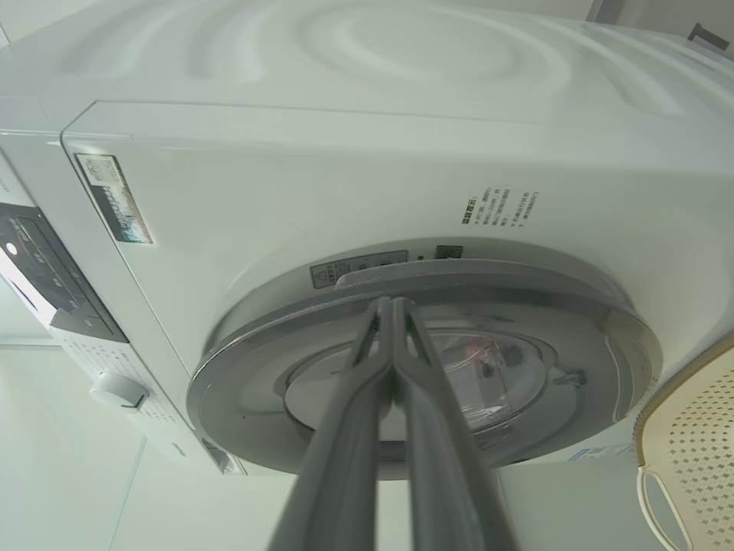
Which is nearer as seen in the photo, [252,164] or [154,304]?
[252,164]

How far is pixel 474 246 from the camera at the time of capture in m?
0.252

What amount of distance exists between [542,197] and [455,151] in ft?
0.203

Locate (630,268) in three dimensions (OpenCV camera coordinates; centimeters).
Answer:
(18.9, -0.5, 26.2)

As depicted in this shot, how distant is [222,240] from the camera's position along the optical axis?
25.2 centimetres

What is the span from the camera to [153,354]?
0.347 metres

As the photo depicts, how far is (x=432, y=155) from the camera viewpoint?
0.213m

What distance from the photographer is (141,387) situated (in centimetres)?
38.6

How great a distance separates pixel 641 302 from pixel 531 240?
12.3 centimetres

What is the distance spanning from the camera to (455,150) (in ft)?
0.698

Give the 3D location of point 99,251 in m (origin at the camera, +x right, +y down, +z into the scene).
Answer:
(-0.184, -0.017, 0.260)

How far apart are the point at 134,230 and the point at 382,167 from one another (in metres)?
0.167

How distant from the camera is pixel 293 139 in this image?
20.8 centimetres

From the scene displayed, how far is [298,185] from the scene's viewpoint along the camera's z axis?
223 mm

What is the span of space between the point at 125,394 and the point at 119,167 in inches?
10.29

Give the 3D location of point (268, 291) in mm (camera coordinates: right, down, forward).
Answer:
(-72, 12, 280)

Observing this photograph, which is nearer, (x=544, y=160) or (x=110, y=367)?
(x=544, y=160)

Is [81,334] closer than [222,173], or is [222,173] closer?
[222,173]

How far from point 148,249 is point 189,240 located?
0.102 feet

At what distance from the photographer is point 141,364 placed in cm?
35.7

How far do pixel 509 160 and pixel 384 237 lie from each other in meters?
0.089
